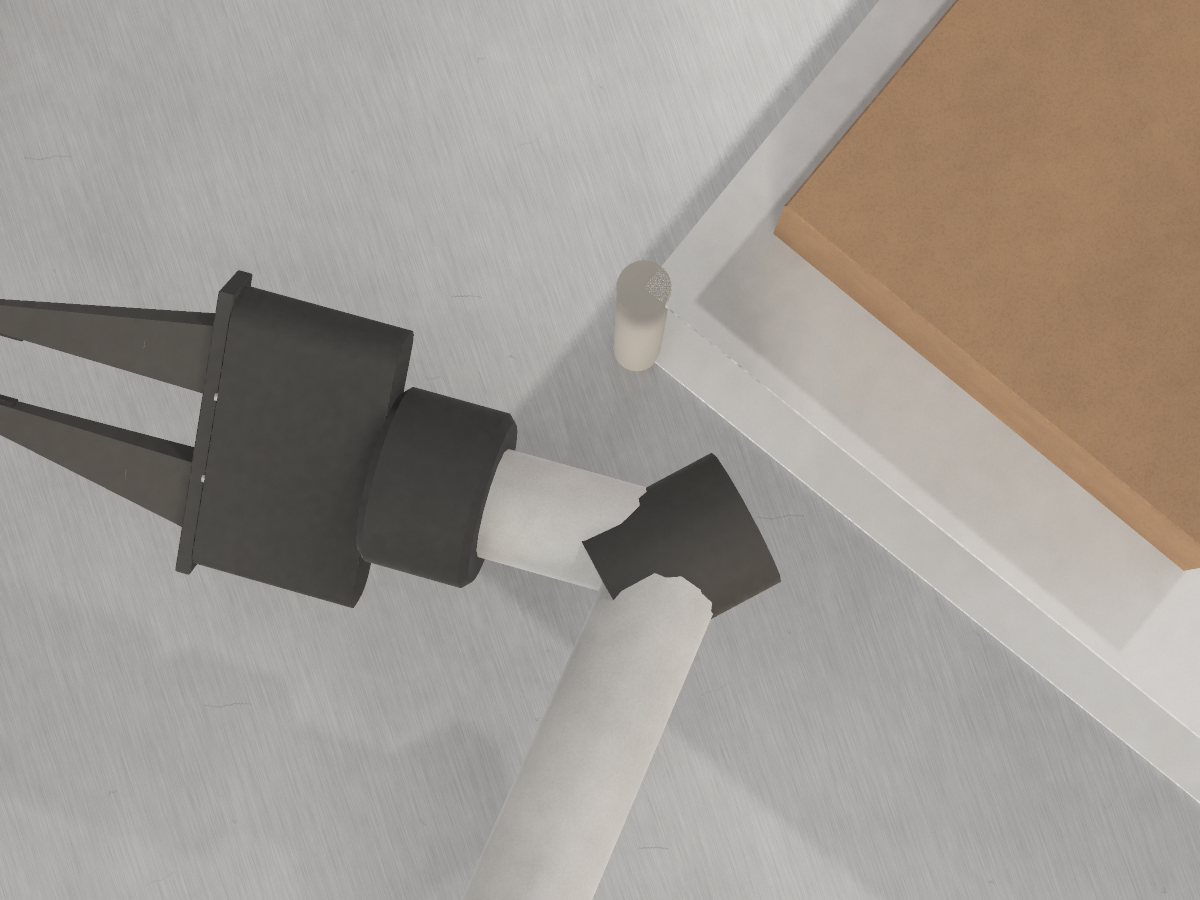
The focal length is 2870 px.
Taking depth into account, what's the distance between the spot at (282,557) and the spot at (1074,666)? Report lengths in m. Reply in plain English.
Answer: Best guess: 0.39 m.
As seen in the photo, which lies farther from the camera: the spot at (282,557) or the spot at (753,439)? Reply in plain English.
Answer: It's the spot at (753,439).
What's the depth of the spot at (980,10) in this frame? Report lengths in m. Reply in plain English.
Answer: The depth is 1.03 m.
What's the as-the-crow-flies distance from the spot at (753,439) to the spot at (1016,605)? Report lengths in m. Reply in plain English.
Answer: Roughly 0.14 m in a straight line.
